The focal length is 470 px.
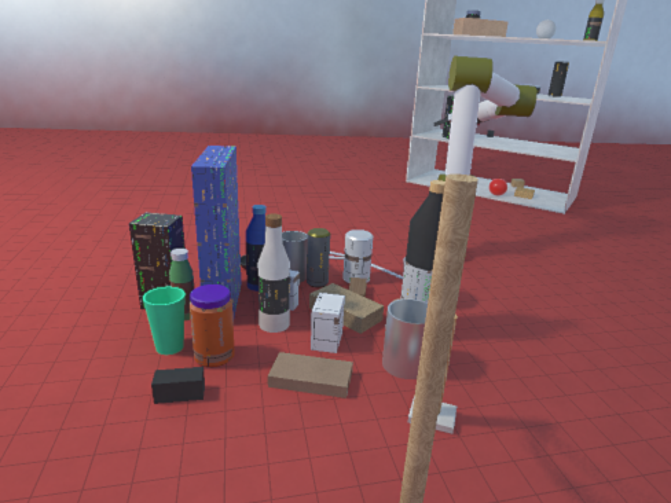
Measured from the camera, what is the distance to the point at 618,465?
2.130ft

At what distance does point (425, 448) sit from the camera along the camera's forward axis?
1.491 feet

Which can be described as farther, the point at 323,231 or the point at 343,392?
the point at 323,231

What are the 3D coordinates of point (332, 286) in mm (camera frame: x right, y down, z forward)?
(-7, 78, 1046)

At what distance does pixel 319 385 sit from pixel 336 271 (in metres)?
0.476

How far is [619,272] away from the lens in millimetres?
1280

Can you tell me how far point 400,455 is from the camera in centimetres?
65.4

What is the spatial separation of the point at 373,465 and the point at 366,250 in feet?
1.806

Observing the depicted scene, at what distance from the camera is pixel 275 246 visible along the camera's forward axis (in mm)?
876

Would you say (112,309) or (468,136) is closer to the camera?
(112,309)

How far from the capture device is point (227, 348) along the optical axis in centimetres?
81.8

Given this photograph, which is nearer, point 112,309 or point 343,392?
point 343,392

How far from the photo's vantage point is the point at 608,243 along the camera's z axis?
4.889 feet

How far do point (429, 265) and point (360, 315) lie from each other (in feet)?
0.578

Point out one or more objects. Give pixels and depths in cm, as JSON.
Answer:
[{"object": "box", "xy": [178, 385], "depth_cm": 72.7}, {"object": "jar", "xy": [212, 325], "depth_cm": 78.4}, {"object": "can", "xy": [318, 257], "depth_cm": 108.2}, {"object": "bottle", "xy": [182, 276], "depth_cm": 92.1}]

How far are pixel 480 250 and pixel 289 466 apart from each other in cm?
94.5

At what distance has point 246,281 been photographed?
3.618 feet

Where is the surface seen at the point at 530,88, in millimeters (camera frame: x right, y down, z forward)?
(525, -440, 1256)
